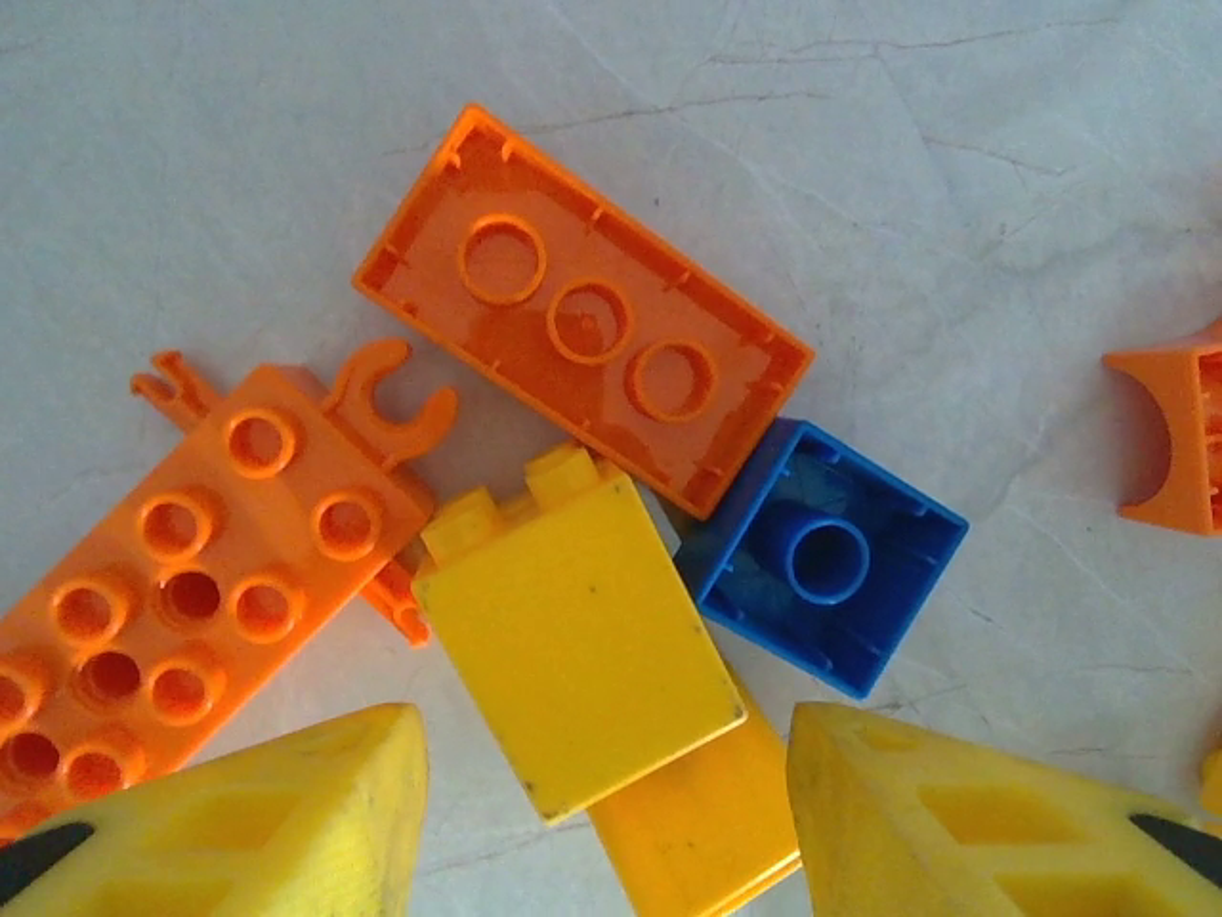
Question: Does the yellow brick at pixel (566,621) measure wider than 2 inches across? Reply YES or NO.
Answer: NO

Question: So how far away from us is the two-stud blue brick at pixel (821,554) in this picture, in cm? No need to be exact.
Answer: 12 centimeters

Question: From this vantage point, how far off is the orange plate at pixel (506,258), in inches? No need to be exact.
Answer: 4 inches

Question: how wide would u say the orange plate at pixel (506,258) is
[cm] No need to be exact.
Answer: 3 centimeters

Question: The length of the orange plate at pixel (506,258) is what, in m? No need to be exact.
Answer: 0.06 meters

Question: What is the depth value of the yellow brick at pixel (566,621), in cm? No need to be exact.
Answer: 10 centimeters

